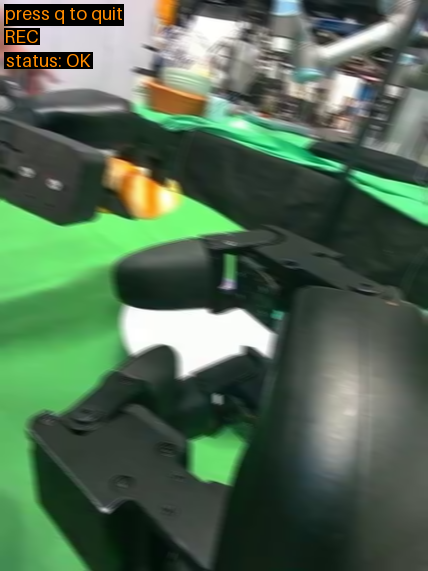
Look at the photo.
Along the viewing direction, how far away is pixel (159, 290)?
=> 12.1 centimetres
